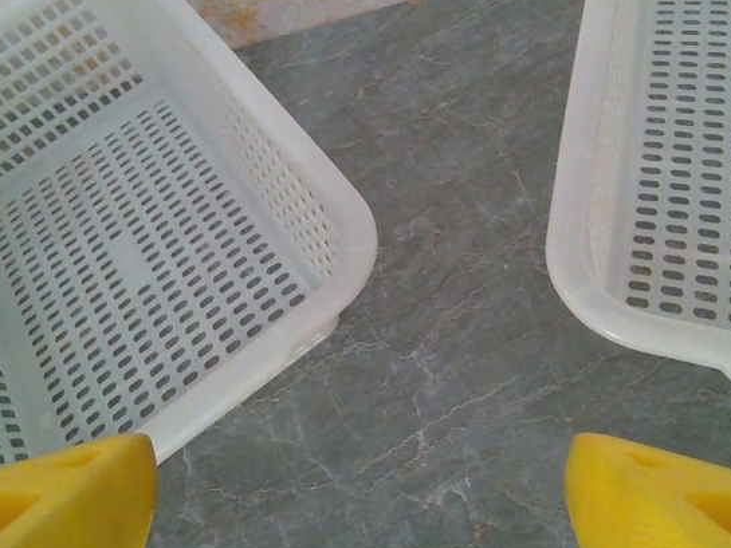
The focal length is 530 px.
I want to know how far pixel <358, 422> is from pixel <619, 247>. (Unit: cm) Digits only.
17.5
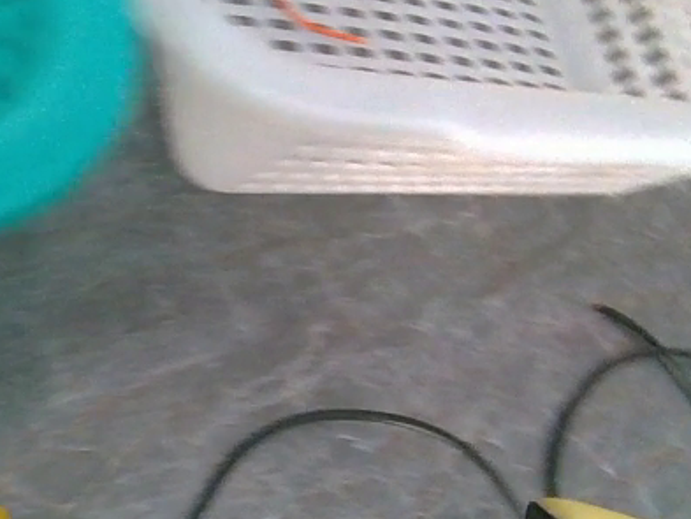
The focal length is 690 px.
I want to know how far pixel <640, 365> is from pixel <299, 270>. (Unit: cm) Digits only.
14.4
